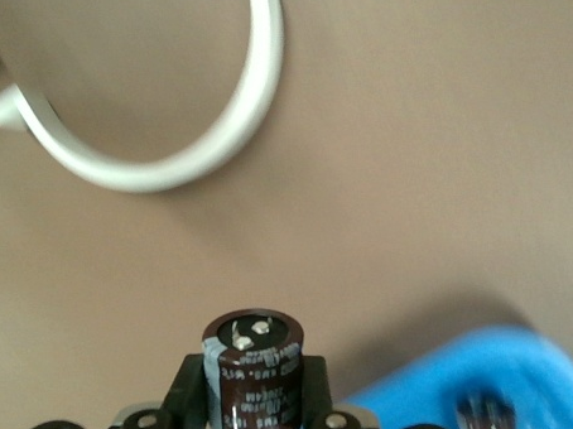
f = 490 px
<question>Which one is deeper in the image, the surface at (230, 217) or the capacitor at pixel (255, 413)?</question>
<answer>surface at (230, 217)</answer>
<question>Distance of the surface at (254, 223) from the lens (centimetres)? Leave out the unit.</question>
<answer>28.3</answer>
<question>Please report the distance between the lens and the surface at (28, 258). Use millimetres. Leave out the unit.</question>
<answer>325</answer>
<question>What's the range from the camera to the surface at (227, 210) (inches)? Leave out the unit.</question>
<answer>11.2</answer>
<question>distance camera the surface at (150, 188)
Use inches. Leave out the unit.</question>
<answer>11.6</answer>
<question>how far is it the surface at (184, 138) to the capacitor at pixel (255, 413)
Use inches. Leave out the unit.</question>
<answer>7.2</answer>
